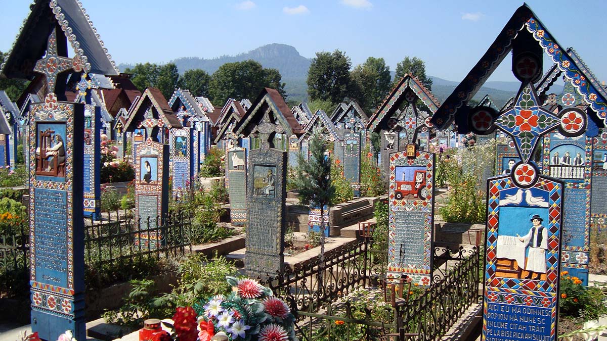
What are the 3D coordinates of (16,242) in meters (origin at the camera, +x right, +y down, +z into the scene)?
(-4.28, 1.08, 8.47)

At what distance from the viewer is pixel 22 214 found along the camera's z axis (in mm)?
11406

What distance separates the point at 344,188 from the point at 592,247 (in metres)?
7.20

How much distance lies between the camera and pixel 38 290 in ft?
22.1

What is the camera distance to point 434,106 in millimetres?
9078

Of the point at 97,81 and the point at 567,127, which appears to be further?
the point at 97,81

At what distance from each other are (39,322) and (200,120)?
15.2 meters

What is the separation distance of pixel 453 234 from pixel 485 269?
7292mm

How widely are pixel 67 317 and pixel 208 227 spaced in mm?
5750

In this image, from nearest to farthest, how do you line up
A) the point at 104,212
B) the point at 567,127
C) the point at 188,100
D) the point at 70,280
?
1. the point at 567,127
2. the point at 70,280
3. the point at 104,212
4. the point at 188,100

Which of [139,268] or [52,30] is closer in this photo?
[52,30]

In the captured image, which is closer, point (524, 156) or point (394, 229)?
point (524, 156)

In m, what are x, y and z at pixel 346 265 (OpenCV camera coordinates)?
(0.71, 1.56, 9.30)

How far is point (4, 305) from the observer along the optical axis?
7.73 metres

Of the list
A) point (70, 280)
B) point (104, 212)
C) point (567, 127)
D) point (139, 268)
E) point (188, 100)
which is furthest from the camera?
point (188, 100)

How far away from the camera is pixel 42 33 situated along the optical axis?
22.2 feet

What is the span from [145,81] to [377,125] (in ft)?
242

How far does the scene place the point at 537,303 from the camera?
207 inches

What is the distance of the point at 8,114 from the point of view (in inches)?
982

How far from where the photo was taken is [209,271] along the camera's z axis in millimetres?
7281

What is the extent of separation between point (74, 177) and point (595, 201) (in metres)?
10.5

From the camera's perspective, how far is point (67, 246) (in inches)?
253

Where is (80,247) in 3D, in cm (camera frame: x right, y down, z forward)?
(-254, 88, 647)
